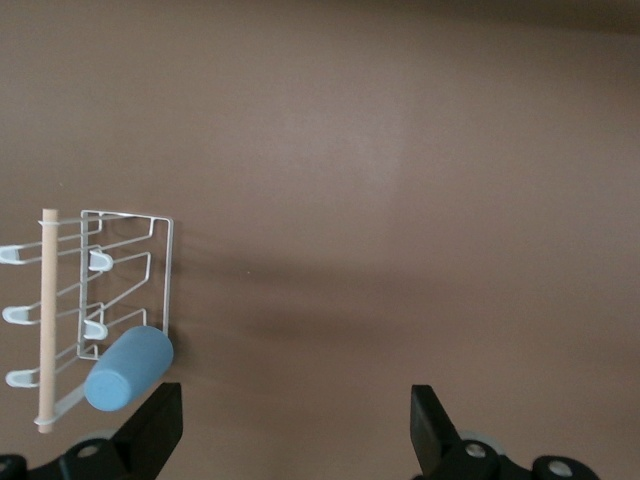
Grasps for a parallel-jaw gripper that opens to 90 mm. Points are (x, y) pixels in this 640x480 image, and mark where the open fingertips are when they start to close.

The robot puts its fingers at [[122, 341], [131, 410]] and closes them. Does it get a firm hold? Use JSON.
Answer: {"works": true}

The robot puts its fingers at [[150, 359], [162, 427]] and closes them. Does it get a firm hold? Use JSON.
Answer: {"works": false, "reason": "misses"}

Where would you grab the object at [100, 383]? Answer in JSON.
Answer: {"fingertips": [[99, 348], [148, 399]]}

